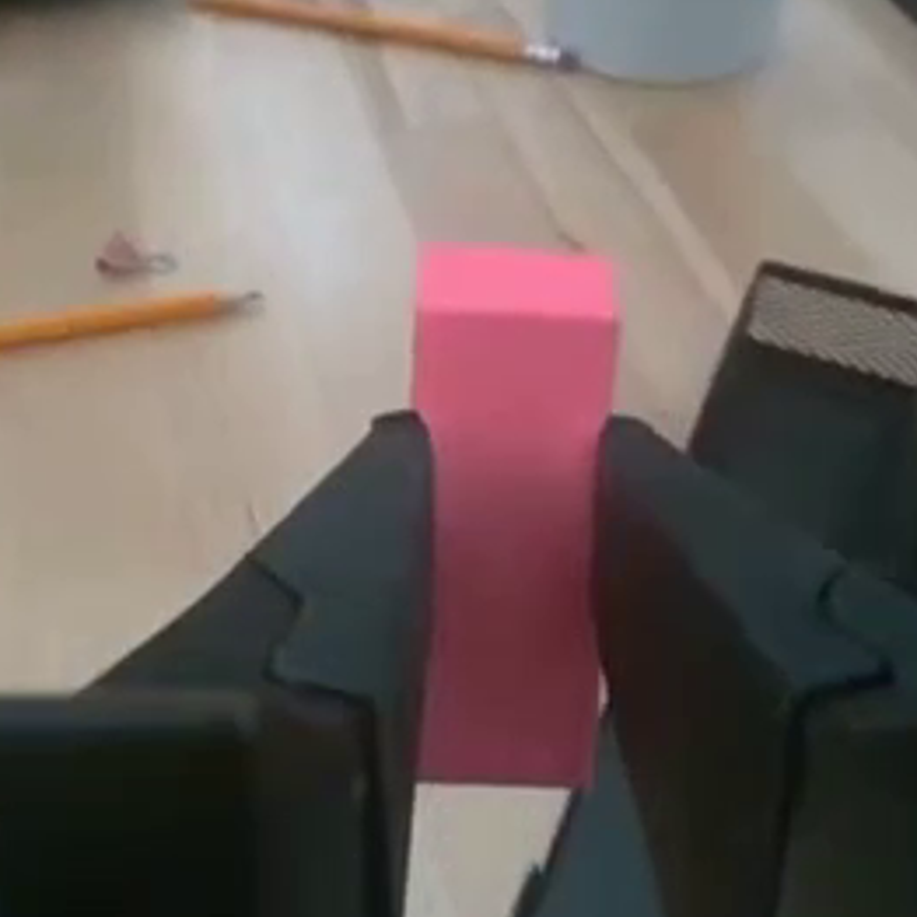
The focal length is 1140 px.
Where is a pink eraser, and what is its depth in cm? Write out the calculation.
Location: (516, 306)
Opposite edges: (494, 780), (521, 252)
Span in the image = sqrt((521 - 494)^2 + (780 - 252)^2) = 529 px
Physical span ≈ 4.9 cm
Distance = focal length * physical span / span in the image = 1140 * 4.9 / 529 = 10.6 cm
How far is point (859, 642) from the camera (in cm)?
6.5
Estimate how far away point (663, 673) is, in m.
0.083
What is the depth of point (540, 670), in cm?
10.3
